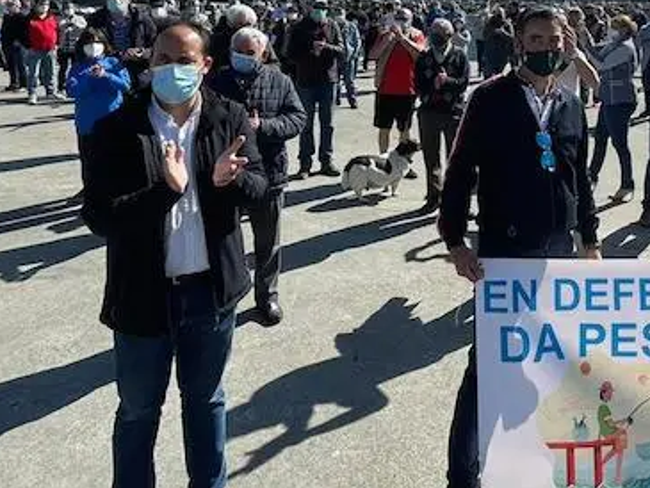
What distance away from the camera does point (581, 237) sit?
126 inches

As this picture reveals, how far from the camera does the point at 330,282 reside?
6.08 m

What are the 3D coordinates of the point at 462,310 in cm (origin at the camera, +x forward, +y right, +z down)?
(522, 85, 42)

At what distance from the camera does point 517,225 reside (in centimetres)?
304

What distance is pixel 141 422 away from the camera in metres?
3.07

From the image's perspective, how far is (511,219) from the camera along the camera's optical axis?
3.04m

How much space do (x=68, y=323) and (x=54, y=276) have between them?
1.03 meters

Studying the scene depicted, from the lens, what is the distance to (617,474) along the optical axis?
118 inches

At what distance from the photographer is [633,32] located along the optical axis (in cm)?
866

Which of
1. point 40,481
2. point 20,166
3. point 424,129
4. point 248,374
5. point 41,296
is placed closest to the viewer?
point 40,481

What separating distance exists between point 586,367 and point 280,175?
323cm

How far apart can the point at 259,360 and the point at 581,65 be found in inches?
136

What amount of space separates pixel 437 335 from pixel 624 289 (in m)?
2.14

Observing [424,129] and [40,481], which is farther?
[424,129]

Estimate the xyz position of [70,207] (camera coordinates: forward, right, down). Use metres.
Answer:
(8.43, -2.25, -0.36)

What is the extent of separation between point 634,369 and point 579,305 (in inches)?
12.4

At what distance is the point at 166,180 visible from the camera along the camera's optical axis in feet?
9.37

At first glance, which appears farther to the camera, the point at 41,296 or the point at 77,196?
the point at 77,196

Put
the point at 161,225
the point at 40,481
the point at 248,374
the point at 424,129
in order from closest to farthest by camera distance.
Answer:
the point at 161,225
the point at 40,481
the point at 248,374
the point at 424,129

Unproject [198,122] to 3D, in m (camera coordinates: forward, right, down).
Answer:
(3.03, -0.42, -0.42)

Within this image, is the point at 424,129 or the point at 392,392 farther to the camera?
the point at 424,129

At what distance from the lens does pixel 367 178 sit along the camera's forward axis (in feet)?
26.6

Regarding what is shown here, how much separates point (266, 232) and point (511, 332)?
8.82 ft
